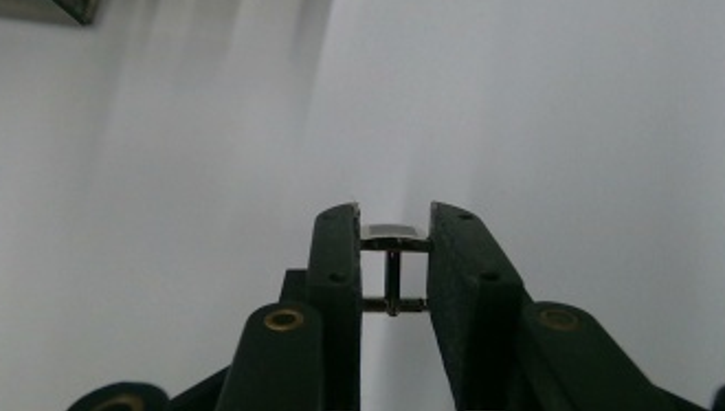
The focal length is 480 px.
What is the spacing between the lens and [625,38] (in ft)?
0.524

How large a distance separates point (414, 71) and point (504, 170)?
0.150 ft

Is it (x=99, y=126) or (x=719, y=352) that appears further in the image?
(x=99, y=126)

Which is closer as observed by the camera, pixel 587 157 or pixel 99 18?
pixel 587 157

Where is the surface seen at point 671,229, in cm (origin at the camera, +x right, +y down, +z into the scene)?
(9.3, 0.7, 14.7)

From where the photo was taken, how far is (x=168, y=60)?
17.8 cm

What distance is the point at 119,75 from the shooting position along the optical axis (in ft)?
0.586

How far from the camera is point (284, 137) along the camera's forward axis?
0.167 m

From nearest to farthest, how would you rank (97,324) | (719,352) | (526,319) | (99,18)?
(526,319)
(719,352)
(97,324)
(99,18)

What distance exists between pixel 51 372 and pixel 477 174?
162 millimetres

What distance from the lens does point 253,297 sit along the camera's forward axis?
0.158 metres

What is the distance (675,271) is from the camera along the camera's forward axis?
0.145 m

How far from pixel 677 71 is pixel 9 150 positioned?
0.783 feet

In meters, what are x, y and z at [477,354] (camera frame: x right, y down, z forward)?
(0.019, 0.025, 0.078)

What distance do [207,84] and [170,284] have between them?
0.241 feet

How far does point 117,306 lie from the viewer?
16.2 centimetres

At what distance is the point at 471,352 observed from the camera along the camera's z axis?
3.08 inches
